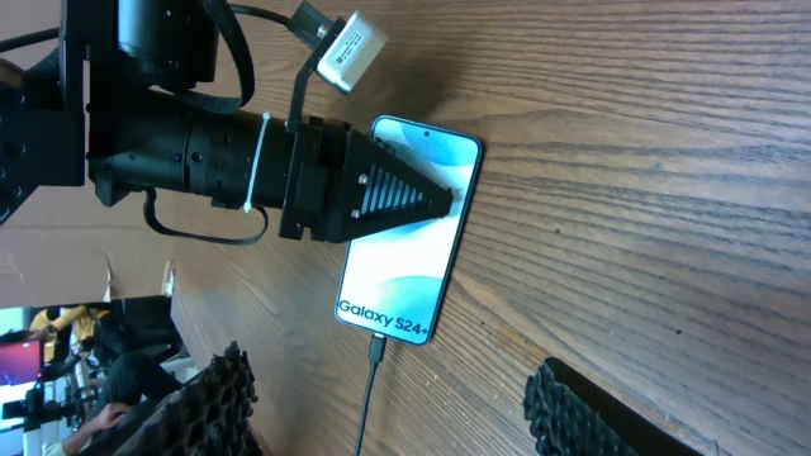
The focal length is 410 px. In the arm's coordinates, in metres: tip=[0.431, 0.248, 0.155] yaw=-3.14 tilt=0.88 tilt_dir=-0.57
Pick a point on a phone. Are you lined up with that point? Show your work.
Phone: pixel (398, 265)
Where the gripper would land if it went straight down: (632, 296)
Gap right in the image ≈ -0.153 m
Gap up in the image ≈ 0.006 m
Image right, in the arm's axes = (cos(yaw), sin(yaw)) = (cos(-3.14), sin(-3.14)) = (-1.000, -0.002)
Image up, in the arm's axes = (-sin(yaw), cos(yaw)) = (0.002, -1.000)
Move = gap right * image right + gap up * image up = -0.153 * (-1.000, -0.002) + 0.006 * (0.002, -1.000) = (0.153, -0.006) m
Goal = tip + move = (0.431, 0.248) + (0.153, -0.006) = (0.584, 0.242) m
Length of the move = sqrt(0.153^2 + (-0.006)^2) = 0.153 m
Lined up (within 0.02 m)? 0.153 >= 0.02, so no
